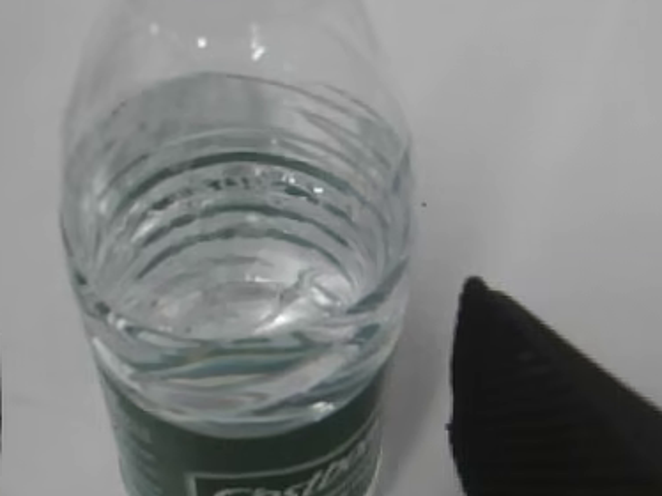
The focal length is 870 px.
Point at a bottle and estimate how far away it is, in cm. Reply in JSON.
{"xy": [257, 32], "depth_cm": 35.3}
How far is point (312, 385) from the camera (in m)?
0.141
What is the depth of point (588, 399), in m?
0.088
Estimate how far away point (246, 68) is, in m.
0.338
